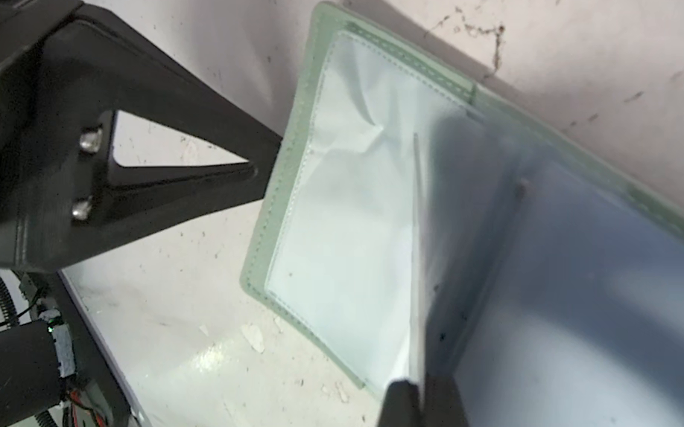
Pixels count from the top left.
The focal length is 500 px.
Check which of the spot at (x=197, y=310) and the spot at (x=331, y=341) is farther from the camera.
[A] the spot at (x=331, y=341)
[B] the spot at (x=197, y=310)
B
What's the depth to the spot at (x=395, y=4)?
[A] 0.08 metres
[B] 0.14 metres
B
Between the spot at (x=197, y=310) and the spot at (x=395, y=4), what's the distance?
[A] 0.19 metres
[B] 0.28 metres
A
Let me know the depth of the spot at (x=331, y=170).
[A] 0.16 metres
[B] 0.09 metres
A
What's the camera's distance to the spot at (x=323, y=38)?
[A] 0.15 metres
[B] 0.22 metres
A
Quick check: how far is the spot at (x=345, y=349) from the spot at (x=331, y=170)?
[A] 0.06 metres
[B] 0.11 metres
A
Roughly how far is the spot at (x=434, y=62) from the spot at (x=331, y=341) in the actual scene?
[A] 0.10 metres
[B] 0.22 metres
A
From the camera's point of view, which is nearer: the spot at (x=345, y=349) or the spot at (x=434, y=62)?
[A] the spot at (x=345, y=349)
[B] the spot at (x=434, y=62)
B
